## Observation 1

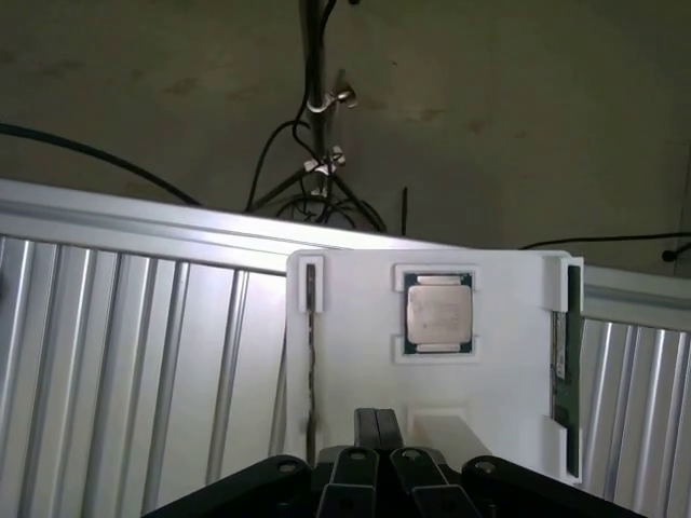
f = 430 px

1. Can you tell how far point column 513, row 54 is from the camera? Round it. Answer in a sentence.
The depth at point column 513, row 54 is 47 inches.
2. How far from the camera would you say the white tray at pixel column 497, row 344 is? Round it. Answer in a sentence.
The camera sees the white tray at pixel column 497, row 344 at a depth of 11 inches.
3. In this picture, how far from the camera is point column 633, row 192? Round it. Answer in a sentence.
The camera sees point column 633, row 192 at a depth of 48 inches.
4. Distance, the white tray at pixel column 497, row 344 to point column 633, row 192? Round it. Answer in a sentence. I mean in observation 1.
The straight-line distance between the white tray at pixel column 497, row 344 and point column 633, row 192 is 47 inches.
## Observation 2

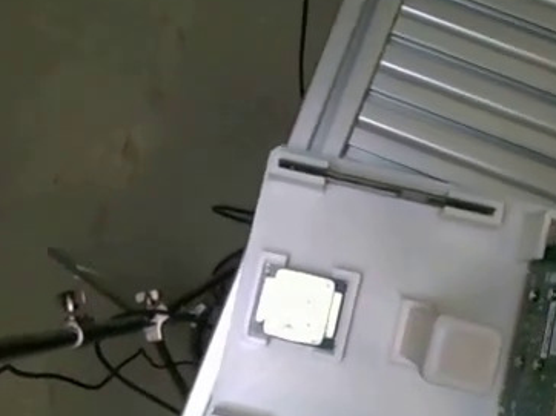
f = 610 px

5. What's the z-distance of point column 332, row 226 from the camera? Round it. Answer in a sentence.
The depth at point column 332, row 226 is 15 inches.
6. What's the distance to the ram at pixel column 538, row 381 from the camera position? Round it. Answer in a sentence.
From where the picture was taken, the ram at pixel column 538, row 381 is about 12 inches away.
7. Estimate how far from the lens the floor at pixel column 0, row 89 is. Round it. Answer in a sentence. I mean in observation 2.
The floor at pixel column 0, row 89 has a depth from the camera of 54 inches.
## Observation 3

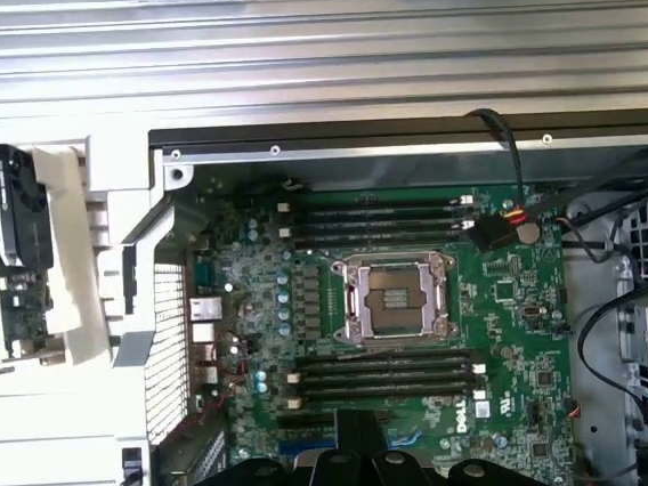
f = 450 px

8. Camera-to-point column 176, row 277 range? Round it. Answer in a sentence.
Point column 176, row 277 has a depth from the camera of 13 inches.
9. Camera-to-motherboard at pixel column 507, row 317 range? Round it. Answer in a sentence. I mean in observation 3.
Along the camera's viewing axis, the motherboard at pixel column 507, row 317 is 15 inches out.
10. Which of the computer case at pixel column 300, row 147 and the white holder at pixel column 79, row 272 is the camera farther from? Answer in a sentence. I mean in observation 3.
For the computer case at pixel column 300, row 147 versus the white holder at pixel column 79, row 272, the deeper object is the white holder.
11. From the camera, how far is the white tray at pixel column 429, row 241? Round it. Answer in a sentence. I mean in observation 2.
Looking through the camera, the white tray at pixel column 429, row 241 is about 15 inches away.
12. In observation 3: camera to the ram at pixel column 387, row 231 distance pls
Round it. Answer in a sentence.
Along the camera's viewing axis, the ram at pixel column 387, row 231 is 15 inches out.
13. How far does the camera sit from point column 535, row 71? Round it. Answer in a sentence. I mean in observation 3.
Relative to the camera, point column 535, row 71 sits at a depth of 16 inches.
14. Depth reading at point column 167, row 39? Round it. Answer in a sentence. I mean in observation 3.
The camera's distance to point column 167, row 39 comes out to 16 inches.
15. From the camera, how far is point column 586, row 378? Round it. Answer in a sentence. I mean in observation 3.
The distance between the lens and point column 586, row 378 is 15 inches.
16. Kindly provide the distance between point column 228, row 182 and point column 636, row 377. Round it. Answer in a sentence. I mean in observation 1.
Taking depth into account, point column 228, row 182 and point column 636, row 377 are 40 inches apart.
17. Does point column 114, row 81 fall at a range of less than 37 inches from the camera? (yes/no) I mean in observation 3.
yes
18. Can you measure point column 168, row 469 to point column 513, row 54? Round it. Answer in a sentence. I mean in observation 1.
Point column 168, row 469 and point column 513, row 54 sit about 52 inches from each other.
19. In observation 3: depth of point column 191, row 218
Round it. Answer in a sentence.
Point column 191, row 218 lies at roughly 11 inches from the camera.
